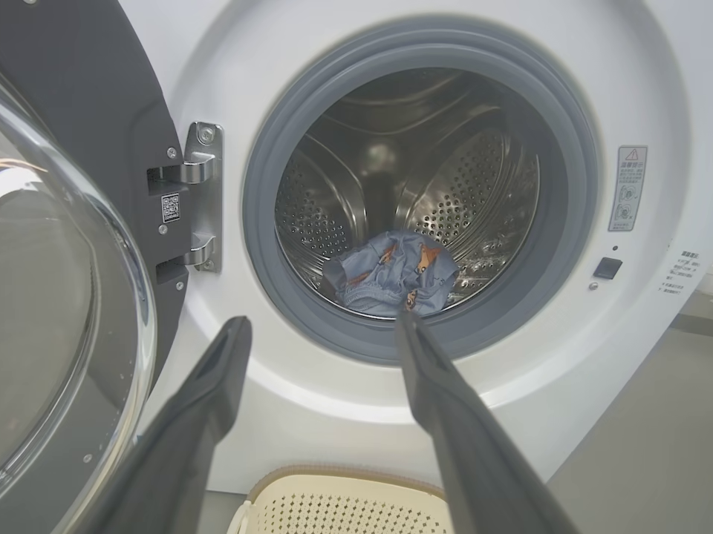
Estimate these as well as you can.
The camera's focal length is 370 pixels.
<question>How much distance separates the camera from the steel drum at 380,148?</question>
<answer>0.604 meters.</answer>
<question>please estimate depth for the spot at 626,107</question>
<answer>0.288 meters.</answer>
<question>Give the 3D distance separating the steel drum at 380,148 and the spot at 117,301.</question>
<answer>0.506 meters.</answer>
<question>Tell me how far into the scene the spot at 343,265 sits, measured from the camera.</question>
<answer>0.467 meters.</answer>
